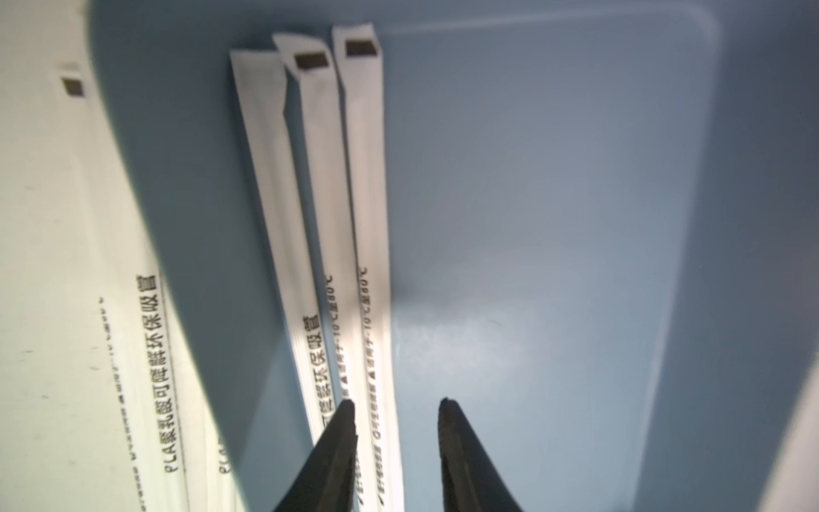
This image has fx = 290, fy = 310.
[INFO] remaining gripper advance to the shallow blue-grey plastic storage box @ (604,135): 4.9 centimeters
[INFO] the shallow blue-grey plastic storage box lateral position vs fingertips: right by 7.3 centimeters
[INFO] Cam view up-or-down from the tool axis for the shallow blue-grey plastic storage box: up
